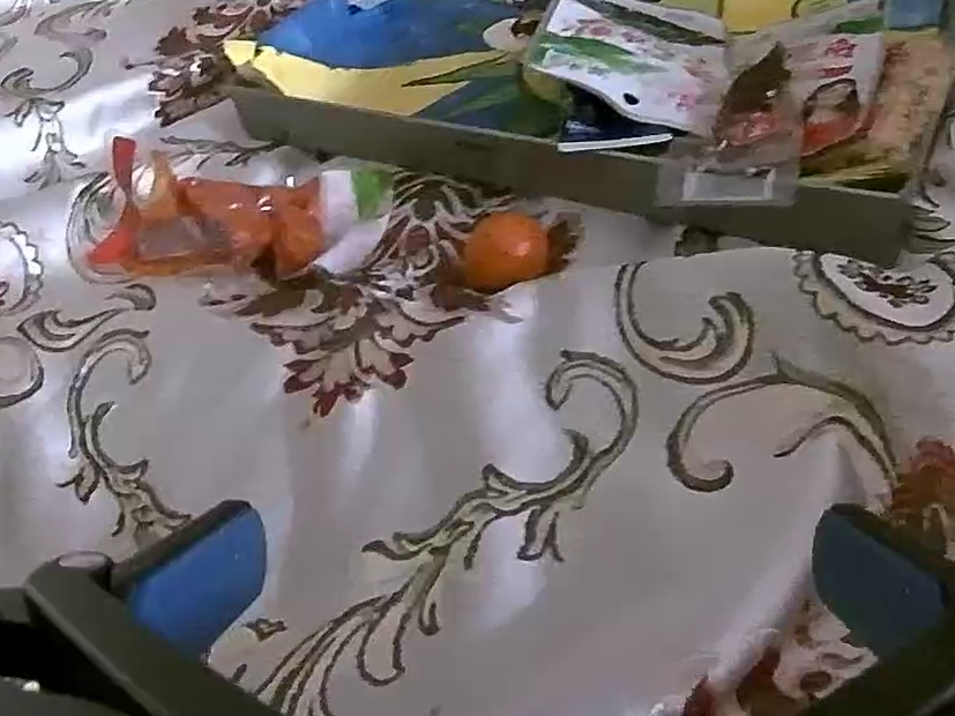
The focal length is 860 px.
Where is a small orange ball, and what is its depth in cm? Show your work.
Location: (506, 248)
Edges: (464, 252), (550, 252)
Size in pixels = 550 - 464 = 86 px
Actual size ~ 3.3 cm
Depth = focal length * actual size / size in pixels = 860 * 3.3 / 86 = 33.0 cm
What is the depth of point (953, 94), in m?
0.375
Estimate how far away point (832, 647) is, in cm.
18.6
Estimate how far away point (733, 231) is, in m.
0.346
